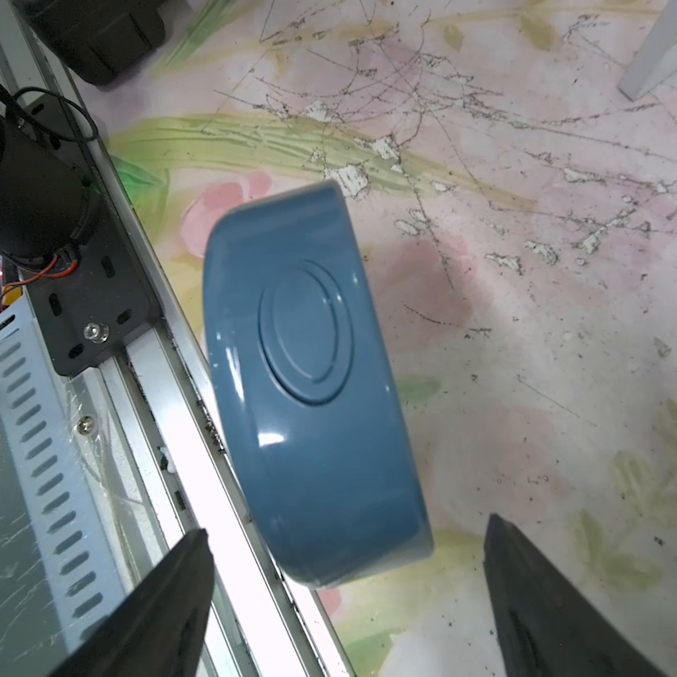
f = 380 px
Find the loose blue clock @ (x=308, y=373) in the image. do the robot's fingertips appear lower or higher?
Lower.
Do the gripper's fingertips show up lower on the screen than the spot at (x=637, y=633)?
No.
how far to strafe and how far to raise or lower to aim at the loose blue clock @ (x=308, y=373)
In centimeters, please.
1 cm left; 4 cm up.
